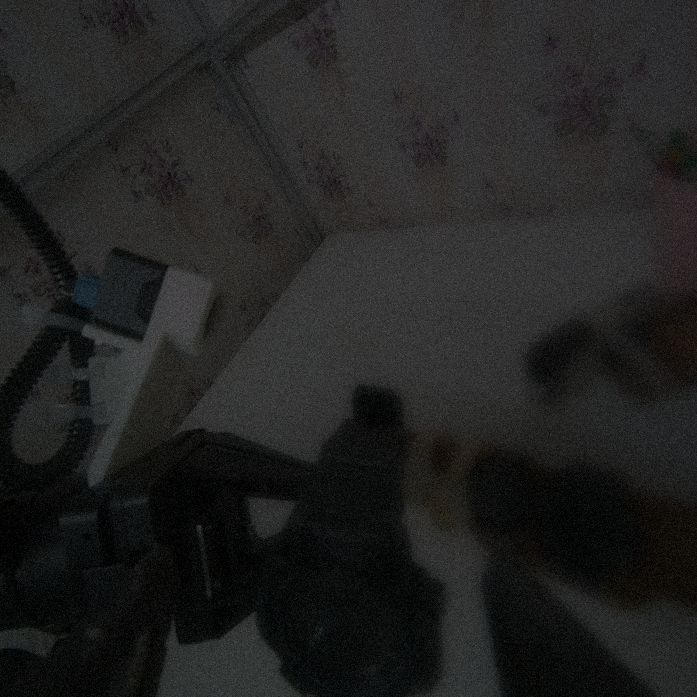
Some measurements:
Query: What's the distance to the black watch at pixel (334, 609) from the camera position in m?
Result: roughly 0.102 m
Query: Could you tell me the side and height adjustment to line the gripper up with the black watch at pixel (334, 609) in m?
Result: right: 0.002 m, then down: 0.015 m
